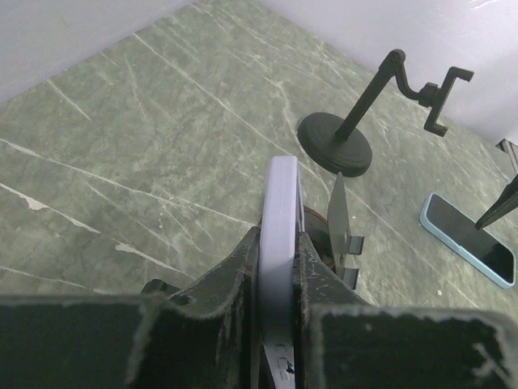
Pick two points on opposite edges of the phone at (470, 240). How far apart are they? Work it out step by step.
True size ≈ 15.6 cm
Edges: (424, 204), (515, 276)
Size in pixels = √((515 - 424)² + (276 - 204)²) = 116 px
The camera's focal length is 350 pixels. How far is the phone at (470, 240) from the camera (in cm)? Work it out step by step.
Depth = focal length · true size / size in pixels = 350 · 15.6 / 116 = 47.1 cm
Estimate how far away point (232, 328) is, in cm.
6.7
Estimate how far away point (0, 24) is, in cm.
28.1
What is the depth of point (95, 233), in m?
0.27
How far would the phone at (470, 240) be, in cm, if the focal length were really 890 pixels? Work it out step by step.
Depth = focal length · true size / size in pixels = 890 · 15.6 / 116 = 119.7 cm
